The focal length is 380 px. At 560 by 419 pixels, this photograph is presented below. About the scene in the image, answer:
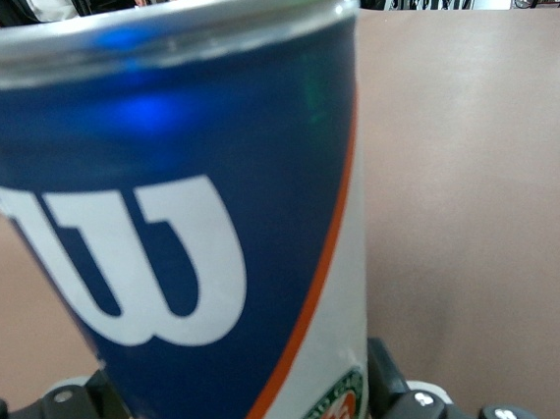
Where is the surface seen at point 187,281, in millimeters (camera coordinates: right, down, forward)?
(-20, 16, 82)

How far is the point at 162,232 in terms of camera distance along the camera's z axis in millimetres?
76

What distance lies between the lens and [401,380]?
118 mm

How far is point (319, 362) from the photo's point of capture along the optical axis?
102mm

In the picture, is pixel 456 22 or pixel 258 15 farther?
pixel 456 22

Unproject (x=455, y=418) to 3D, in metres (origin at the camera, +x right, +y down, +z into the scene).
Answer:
(0.048, 0.058, 0.103)

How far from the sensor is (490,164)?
0.40 meters

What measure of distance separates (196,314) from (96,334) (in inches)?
1.05

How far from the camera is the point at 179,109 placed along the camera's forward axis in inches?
2.68

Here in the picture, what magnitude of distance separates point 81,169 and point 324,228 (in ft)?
0.17

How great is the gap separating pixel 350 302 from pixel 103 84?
78mm

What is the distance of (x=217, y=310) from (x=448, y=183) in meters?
0.35

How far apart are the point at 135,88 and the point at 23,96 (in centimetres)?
1.8

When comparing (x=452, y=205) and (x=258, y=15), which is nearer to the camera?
(x=258, y=15)

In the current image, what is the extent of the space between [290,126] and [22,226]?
59mm

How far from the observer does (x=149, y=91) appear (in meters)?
0.07

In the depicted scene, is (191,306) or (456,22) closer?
(191,306)

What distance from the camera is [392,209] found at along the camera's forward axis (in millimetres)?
356

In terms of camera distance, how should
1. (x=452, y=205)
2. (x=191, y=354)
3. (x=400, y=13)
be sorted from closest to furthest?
1. (x=191, y=354)
2. (x=452, y=205)
3. (x=400, y=13)

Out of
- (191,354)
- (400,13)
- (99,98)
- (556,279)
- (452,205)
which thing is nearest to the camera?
(99,98)

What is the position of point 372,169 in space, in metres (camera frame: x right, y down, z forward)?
(0.101, -0.043, 0.415)

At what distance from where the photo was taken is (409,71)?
2.158 ft

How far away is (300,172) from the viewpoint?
0.268 feet
